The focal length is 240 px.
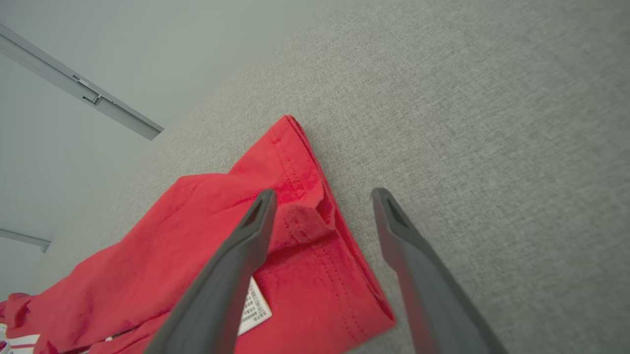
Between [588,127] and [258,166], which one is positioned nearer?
[588,127]

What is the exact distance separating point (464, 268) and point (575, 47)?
110 millimetres

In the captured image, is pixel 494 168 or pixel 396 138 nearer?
pixel 494 168

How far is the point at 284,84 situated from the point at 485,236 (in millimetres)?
183

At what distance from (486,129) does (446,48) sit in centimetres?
6.1

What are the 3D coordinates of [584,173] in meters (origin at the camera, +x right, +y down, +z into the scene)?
(0.095, -0.001, 0.082)

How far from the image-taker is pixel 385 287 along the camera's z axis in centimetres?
10.1

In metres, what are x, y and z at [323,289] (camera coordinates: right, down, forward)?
(0.004, 0.051, 0.109)

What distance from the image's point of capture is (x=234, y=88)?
274mm

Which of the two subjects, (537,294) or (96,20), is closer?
(537,294)

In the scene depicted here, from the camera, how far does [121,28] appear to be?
1.598 ft

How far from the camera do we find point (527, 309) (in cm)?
7.7

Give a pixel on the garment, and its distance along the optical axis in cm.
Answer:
[300,171], 13.4 cm

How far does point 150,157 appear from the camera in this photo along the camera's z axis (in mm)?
315

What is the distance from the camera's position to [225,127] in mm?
231

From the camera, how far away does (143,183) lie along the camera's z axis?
279mm

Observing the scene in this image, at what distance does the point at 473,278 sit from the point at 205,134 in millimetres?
247

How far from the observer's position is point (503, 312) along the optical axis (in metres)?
0.080
